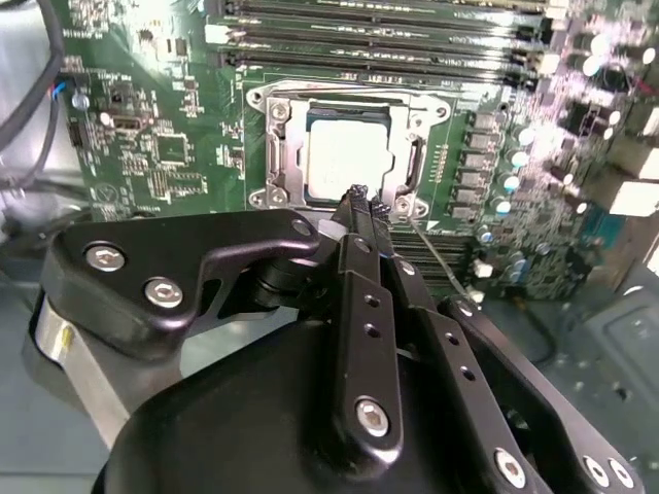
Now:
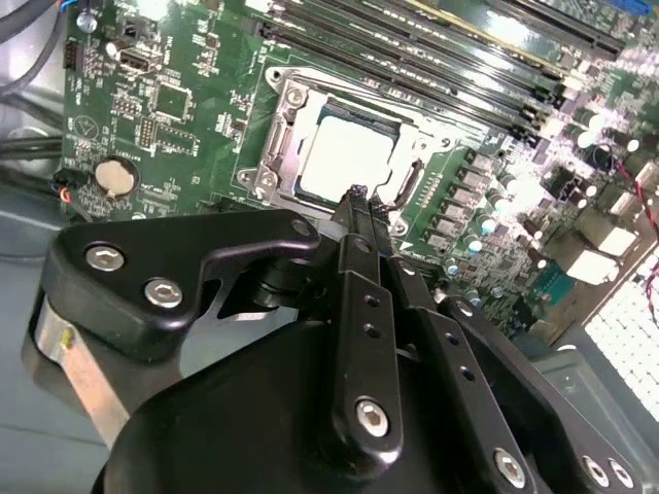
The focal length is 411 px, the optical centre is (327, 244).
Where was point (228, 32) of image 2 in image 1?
[201, 70]
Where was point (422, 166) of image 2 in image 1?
[423, 142]
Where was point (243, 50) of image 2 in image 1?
[220, 83]
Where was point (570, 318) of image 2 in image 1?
[630, 257]
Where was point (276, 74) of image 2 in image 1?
[256, 95]
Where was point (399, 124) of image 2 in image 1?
[387, 108]
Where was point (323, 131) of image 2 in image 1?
[315, 136]
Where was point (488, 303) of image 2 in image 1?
[537, 261]
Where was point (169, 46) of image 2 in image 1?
[154, 100]
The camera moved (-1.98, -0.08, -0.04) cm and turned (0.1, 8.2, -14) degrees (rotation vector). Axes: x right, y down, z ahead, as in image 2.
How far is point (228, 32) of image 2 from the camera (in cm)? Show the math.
Match in image 1: (201, 70)
Lens distortion: small
Without the rotation = (201, 70) rotated by (-0.1, -8.2, 14) degrees = (183, 29)
Shift in x = 183 - 228 = -45 px
Pixels from centre = 183 - 327 = -144 px
Depth = (focal length * move right - pixels from centre * move ahead) / shift = (411 * (-1.98) - (-144) * (-0.04)) / (-45) = (-813.78 - 5.76) / (-45) = -819.54 / (-45) = 18.2 cm
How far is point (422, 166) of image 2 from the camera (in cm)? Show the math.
Match in image 1: (423, 142)
Lens distortion: small
Without the rotation = (423, 142) rotated by (-0.1, -8.2, 14) degrees = (384, 164)
Shift in x = 384 - 422 = -38 px
Pixels from centre = 384 - 327 = 57 px
Depth = (focal length * move right - pixels from centre * move ahead) / shift = (411 * (-1.98) - 57 * (-0.04)) / (-38) = (-813.78 - (-2.28)) / (-38) = -811.5 / (-38) = 21.4 cm
